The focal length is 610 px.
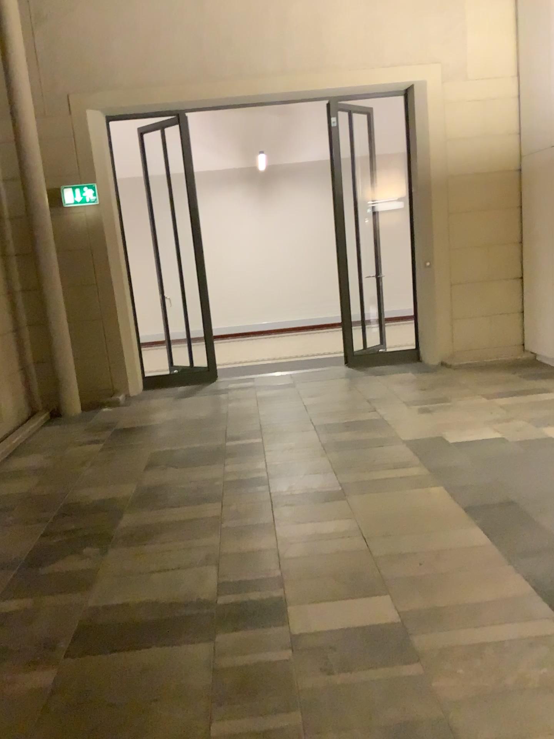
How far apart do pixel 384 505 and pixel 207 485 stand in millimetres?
1202

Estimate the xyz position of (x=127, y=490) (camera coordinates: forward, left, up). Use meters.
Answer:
(4.10, 0.99, -0.86)

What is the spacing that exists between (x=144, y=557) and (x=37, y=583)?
523 mm

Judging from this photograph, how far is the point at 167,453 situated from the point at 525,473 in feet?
8.46

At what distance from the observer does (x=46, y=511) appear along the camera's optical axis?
3908mm

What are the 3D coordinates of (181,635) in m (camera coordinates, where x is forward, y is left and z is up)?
(2.50, 0.38, -1.12)

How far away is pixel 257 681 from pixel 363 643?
0.44 m

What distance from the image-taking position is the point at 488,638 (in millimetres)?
2311

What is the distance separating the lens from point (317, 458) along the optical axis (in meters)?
4.41

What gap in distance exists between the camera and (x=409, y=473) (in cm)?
401

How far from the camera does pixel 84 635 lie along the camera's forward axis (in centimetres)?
256

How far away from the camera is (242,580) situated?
289cm

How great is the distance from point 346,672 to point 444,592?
662 mm

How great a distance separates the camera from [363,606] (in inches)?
102

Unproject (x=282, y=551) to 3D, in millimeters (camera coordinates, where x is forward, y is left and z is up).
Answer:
(3135, -36, -971)

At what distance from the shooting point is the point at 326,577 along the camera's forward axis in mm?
2848

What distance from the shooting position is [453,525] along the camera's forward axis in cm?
324
